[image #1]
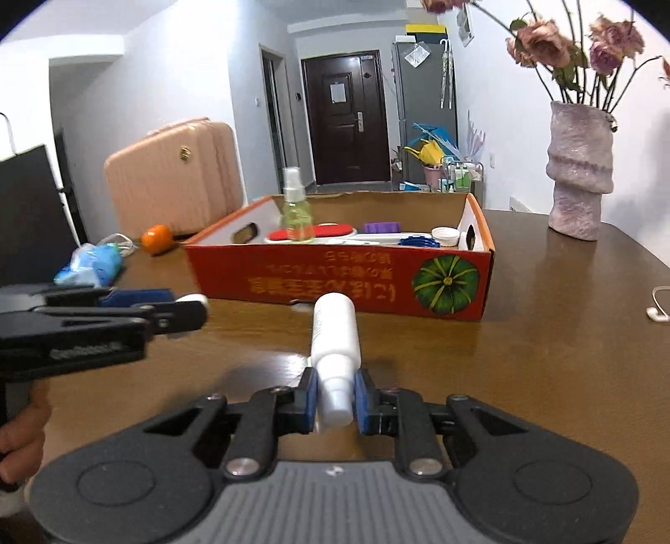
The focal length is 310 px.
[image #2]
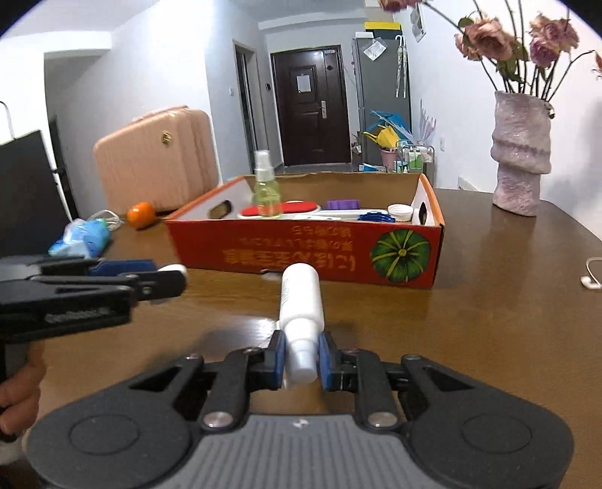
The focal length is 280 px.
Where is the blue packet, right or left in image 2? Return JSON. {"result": "left"}
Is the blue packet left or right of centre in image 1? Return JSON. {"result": "left"}
